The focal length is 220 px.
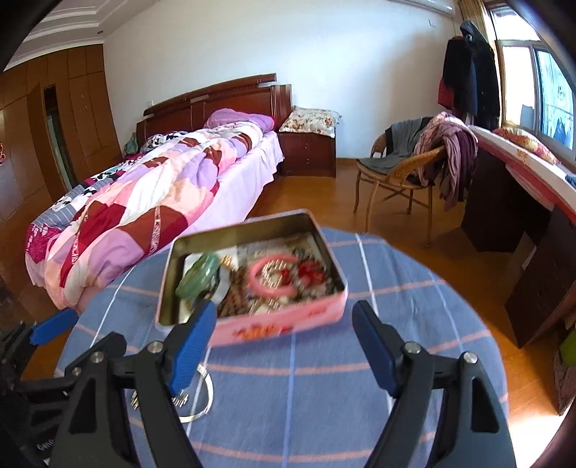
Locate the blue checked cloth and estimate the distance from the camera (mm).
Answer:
[360, 389], 161 mm

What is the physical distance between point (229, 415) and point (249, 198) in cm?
123.8

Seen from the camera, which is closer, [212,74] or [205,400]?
[205,400]

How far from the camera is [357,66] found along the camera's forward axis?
1.540m

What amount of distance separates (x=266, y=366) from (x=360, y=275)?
0.156 metres

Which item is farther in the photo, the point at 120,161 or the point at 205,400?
the point at 120,161

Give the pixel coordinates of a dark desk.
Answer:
[522,202]

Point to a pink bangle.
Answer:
(270, 284)

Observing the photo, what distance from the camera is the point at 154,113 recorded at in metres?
2.076

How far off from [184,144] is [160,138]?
0.765 m

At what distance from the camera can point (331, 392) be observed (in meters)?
0.164

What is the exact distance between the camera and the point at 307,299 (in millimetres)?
226

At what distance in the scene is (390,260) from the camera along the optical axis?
0.271m

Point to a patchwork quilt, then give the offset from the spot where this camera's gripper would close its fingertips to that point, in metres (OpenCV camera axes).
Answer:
(144,202), offset (-0.519, -0.202, 0.581)

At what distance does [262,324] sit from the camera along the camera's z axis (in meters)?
0.199

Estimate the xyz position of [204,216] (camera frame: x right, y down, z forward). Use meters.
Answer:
(-0.309, -0.116, 0.846)

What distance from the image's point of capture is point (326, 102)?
1.859m

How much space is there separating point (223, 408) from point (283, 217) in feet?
0.809

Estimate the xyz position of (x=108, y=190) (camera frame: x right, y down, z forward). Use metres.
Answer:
(-0.791, -0.253, 0.756)

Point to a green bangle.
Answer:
[198,277]

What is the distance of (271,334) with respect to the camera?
215mm

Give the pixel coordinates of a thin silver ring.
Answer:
[203,396]

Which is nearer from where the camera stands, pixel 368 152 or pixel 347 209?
pixel 347 209
